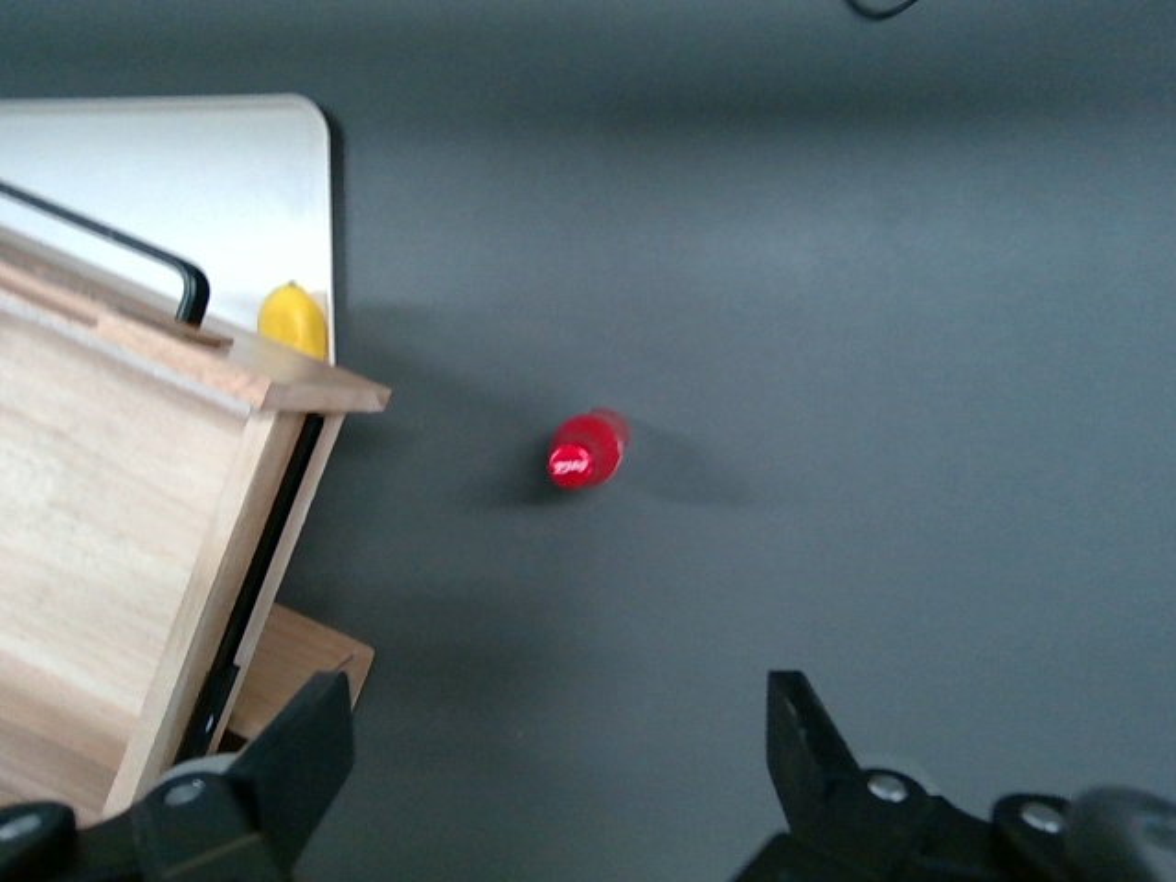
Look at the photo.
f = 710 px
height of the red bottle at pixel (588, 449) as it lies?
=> 189 millimetres
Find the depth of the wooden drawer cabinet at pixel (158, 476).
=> 427 millimetres
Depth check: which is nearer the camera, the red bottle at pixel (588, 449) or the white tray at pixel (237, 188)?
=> the red bottle
